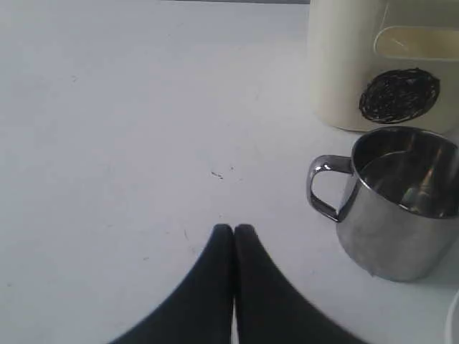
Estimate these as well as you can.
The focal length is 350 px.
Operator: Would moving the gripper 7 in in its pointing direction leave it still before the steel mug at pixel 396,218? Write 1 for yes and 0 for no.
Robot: 0
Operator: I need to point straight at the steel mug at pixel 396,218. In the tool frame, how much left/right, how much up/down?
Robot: Right: 9.5 cm, down: 3.4 cm
